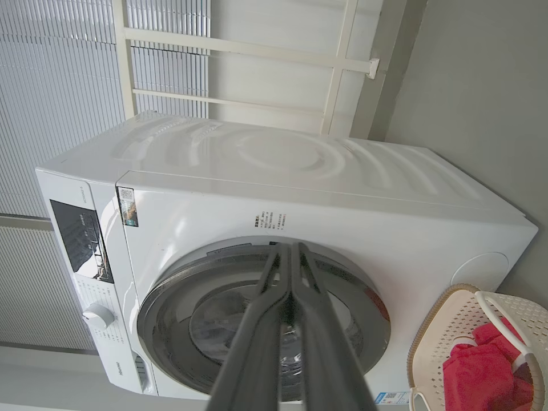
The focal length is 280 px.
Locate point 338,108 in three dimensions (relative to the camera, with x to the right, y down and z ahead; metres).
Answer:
(0.317, -0.474, 1.410)

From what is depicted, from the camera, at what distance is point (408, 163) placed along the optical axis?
2.260ft

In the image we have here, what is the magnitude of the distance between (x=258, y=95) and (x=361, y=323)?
1190mm

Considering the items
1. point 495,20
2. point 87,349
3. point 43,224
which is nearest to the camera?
point 495,20

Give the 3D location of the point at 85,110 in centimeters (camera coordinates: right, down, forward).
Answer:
(-94.2, -47.2, 143.9)

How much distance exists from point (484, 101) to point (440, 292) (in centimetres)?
48.4

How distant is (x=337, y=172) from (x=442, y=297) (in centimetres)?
31.5

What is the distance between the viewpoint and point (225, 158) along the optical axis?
0.551 metres

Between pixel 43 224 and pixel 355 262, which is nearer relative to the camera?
pixel 355 262

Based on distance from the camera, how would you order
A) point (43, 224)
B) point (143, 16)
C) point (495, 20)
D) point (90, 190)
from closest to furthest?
point (90, 190), point (495, 20), point (143, 16), point (43, 224)

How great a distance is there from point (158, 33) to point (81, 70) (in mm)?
481

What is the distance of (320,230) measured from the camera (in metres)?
0.455

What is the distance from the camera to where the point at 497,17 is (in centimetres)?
65.6

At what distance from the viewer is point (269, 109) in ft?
4.659

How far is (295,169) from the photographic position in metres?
0.541

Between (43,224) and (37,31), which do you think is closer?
(37,31)

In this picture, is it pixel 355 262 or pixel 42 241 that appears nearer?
pixel 355 262

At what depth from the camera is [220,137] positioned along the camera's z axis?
67.3cm

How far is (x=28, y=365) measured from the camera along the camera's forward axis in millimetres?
2072

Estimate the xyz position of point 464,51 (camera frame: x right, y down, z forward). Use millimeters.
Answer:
(521, -421, 769)

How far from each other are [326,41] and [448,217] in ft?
3.764

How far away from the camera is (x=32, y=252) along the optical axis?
5.859 ft

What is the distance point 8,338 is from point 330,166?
303.8cm
